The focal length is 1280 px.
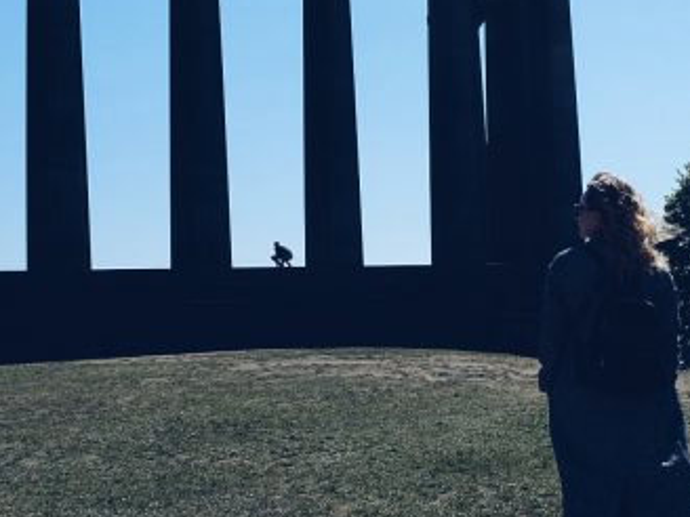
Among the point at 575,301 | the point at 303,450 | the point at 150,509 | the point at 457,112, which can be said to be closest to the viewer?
the point at 575,301

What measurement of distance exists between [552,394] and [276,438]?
7699 mm

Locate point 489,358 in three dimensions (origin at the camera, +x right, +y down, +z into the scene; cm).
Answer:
(286, 196, 2502)

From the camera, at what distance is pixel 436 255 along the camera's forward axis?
41.5m

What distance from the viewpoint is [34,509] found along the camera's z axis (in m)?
12.1

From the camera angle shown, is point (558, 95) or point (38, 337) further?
point (558, 95)

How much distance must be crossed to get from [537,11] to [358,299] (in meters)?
12.3

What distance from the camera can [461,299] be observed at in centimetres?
3866

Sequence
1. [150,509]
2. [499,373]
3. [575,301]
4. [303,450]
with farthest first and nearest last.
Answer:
[499,373] > [303,450] > [150,509] > [575,301]

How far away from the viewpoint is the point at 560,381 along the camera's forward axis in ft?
25.4

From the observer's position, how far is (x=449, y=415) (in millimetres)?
16347

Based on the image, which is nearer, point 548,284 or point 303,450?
point 548,284

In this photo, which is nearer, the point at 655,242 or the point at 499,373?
the point at 655,242

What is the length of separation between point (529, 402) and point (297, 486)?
6106 millimetres

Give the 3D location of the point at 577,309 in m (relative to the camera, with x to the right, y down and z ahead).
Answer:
(1.41, 0.31, 7.65)

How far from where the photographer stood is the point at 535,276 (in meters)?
40.2

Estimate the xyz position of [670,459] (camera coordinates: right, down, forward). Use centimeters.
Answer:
(201, 124, 780)

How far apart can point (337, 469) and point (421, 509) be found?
2.09 meters

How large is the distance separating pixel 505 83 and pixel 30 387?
2664 cm

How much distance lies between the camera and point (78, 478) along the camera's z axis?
1347 centimetres

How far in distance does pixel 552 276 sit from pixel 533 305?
101 ft

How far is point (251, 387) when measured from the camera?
1962cm

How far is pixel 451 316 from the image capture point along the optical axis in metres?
38.1
